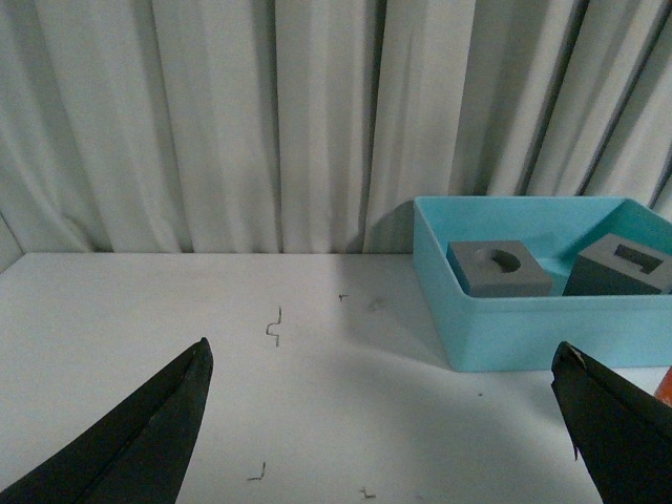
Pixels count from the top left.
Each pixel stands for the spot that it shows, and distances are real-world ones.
Report the point-to-point distance between pixel [155, 308] and pixel [540, 355].
Answer:
Close to 445 mm.
Between pixel [543, 240] and pixel [83, 314], which is nearer the lens?
Answer:
Pixel [83, 314] is in front.
Pixel [540, 355]: less than 1100 mm from camera? True or false?
Answer:
true
Distance from pixel [541, 85] to pixel [83, 314]?
Answer:
Approximately 622 mm.
Estimate the distance from the camera to pixel [155, 308].
Answer:
About 520 mm from the camera.
What's the camera's distance to pixel [140, 17]?
Answer:
Pixel [140, 17] sits about 455 mm away.
how far away is pixel [541, 85] from the camera in this shot
Answer:
It's about 502 mm away.
